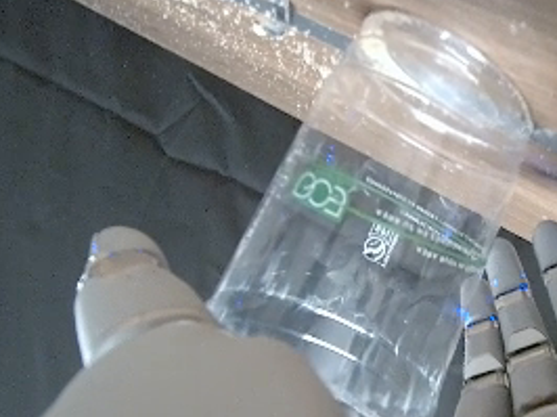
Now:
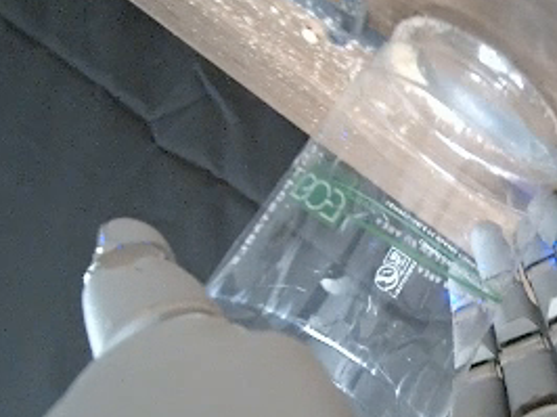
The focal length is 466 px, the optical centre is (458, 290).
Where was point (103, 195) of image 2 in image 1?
[130, 213]
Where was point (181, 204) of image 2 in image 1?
[198, 207]
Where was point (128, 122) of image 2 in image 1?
[139, 139]
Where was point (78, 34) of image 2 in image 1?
[80, 64]
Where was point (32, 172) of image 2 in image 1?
[65, 202]
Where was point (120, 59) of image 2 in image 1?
[121, 80]
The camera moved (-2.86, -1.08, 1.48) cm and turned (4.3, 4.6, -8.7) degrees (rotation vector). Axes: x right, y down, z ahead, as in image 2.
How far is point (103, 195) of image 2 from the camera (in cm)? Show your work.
In image 1: (130, 213)
Lens distortion: small, but non-square pixels can throw off triangulation
Depth ≈ 53.3 cm
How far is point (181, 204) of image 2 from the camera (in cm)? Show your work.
In image 1: (198, 207)
Lens distortion: small, but non-square pixels can throw off triangulation
Depth ≈ 51.0 cm
